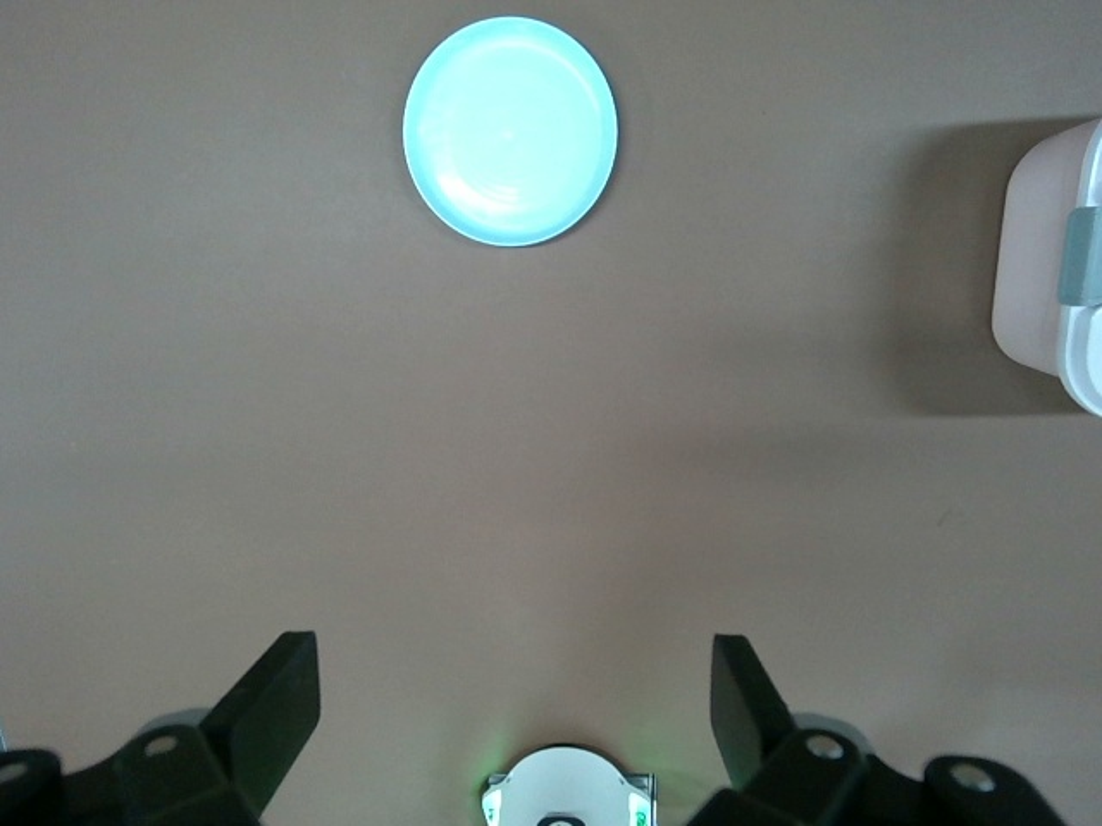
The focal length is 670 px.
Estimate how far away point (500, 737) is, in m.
0.739
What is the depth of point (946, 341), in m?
0.611
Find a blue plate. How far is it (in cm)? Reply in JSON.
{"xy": [510, 110], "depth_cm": 57.6}
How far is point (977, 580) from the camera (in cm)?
66.6
